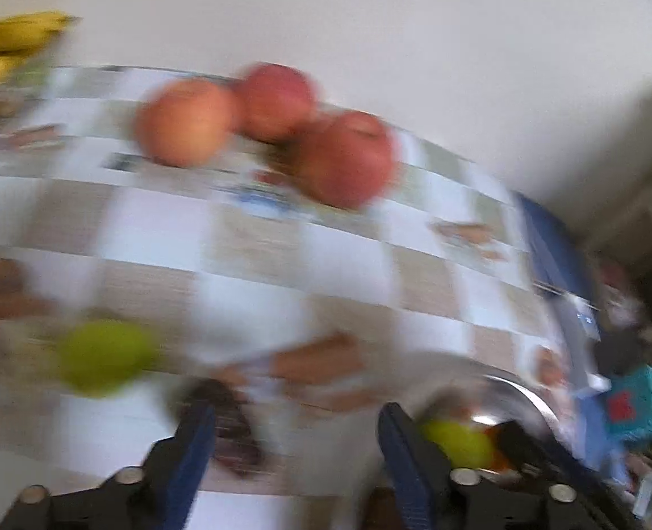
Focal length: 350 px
the green fruit at 106,357 distance to camera: 12.7 cm.
depth at the point at 200,444: 8.5 cm.
nearer of the point at 84,458 and the point at 63,211: The point at 84,458.
measured distance the green fruit at 106,357 to the point at 480,176: 42.3 cm.
depth to the point at 228,146: 27.6 cm.
